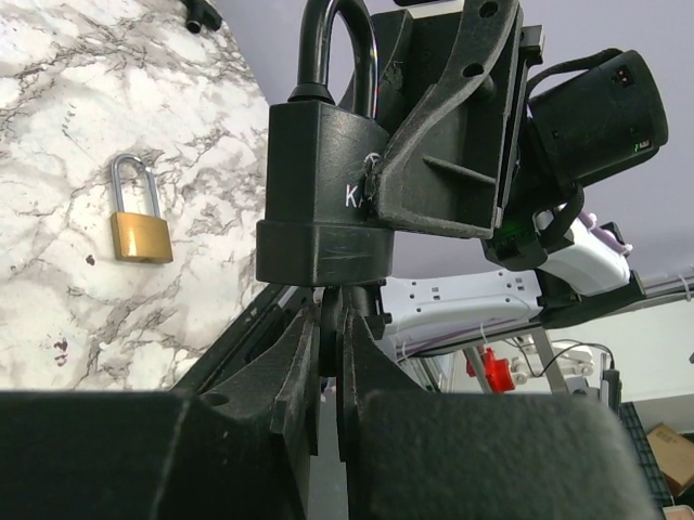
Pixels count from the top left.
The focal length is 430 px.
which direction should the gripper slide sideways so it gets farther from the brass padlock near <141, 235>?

right

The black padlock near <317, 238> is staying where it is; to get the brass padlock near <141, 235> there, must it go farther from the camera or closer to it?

closer

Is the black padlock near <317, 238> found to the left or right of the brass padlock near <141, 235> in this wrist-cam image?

right

